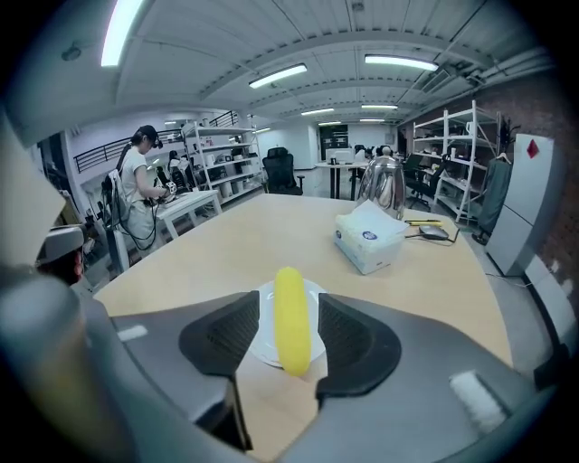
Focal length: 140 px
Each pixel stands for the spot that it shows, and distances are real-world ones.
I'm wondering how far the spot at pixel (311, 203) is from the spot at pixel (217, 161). 10.8 ft.
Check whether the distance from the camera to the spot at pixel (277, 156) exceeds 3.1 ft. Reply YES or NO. YES.
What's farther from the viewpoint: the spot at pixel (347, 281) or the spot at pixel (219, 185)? The spot at pixel (219, 185).
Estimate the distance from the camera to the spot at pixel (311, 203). 2.1 ft.
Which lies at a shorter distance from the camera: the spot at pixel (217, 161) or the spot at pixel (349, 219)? The spot at pixel (349, 219).
